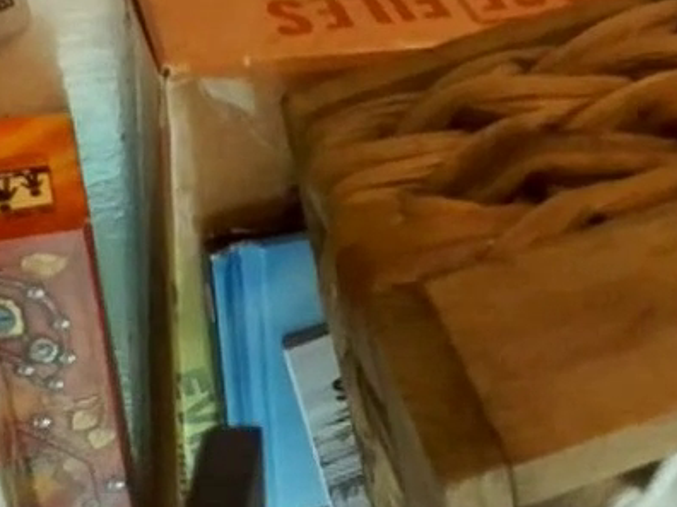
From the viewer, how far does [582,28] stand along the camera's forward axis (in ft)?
0.865

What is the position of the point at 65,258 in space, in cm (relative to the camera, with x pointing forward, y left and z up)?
(28.5, 6.1, -0.1)

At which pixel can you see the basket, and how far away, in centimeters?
[638, 349], 18.5 centimeters

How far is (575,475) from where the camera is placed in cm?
17.6

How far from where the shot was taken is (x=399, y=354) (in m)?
0.196

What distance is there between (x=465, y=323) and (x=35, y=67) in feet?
0.525

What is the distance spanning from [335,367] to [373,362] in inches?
3.91

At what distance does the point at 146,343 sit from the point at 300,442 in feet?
0.211

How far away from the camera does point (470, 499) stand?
0.574 feet

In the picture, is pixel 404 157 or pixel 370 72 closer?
pixel 404 157

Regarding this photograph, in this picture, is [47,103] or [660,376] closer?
[660,376]

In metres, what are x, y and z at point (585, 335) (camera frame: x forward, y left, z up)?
(0.189, -0.038, -0.013)

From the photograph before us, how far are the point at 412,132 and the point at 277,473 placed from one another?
0.118 m

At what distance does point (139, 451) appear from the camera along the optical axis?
355mm

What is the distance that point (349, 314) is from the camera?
0.216m

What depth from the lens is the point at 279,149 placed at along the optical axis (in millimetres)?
282

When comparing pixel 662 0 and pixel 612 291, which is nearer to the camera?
pixel 612 291

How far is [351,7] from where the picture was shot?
0.940 feet
